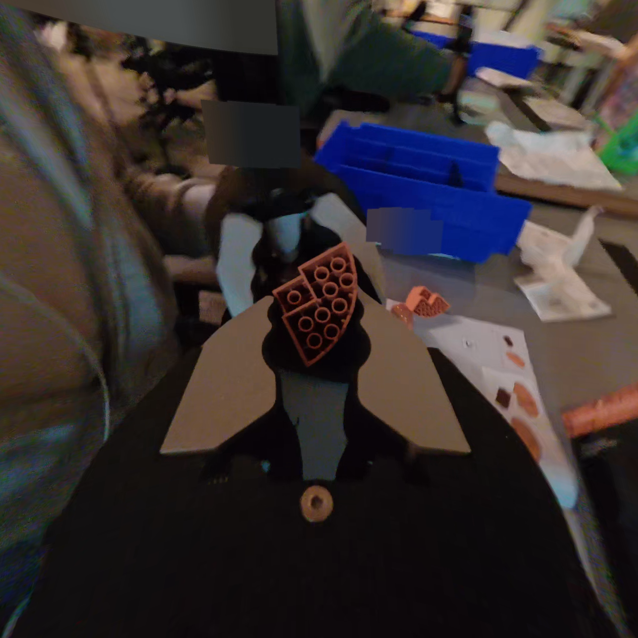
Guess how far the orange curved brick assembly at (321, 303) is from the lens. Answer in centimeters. Estimated at 11.6cm.
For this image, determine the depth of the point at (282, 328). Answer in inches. Depth: 11.6in.
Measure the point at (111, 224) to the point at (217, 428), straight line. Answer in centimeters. That's roughly 23.4cm.
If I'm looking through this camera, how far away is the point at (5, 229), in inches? The depth is 6.2in.
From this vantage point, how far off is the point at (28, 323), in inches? The depth is 6.4in.
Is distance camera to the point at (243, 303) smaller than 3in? No
